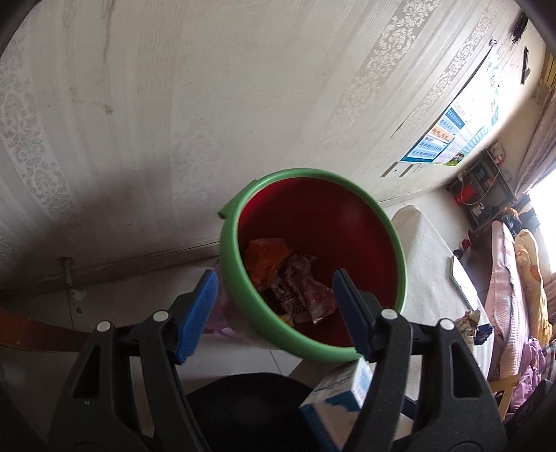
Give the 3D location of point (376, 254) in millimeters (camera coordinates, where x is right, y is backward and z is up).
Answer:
(151, -297, -54)

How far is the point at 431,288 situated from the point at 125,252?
0.669 meters

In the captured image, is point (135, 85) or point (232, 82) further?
point (232, 82)

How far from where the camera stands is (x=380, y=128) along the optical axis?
43.0cm

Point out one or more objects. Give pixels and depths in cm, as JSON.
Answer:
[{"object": "poster", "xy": [448, 136], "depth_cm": 64.6}]

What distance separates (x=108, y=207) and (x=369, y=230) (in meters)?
0.435

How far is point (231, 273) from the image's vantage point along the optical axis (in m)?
0.172

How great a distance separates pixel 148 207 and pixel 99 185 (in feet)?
0.371

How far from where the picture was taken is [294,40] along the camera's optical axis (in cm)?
19.0

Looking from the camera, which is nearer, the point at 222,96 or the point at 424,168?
the point at 222,96

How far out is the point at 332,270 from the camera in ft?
1.253

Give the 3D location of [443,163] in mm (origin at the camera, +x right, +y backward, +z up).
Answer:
(1033, -996, 342)

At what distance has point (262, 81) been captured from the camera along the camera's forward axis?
0.764 feet

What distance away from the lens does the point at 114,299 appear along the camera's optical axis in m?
0.475

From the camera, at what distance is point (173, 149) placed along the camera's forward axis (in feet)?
0.881

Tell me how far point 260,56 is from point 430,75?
39.8cm

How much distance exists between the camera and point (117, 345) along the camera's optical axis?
0.180 ft
